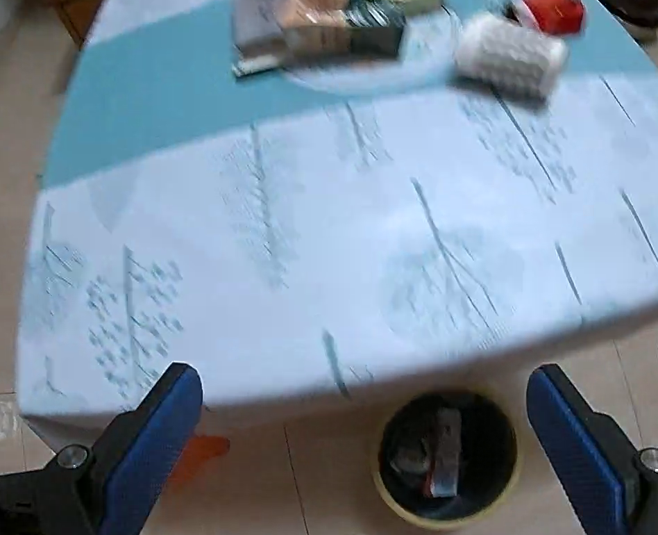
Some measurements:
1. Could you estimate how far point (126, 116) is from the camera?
approx. 36.0 cm
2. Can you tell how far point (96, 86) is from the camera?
approx. 39.0 cm
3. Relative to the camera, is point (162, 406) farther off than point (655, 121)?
no
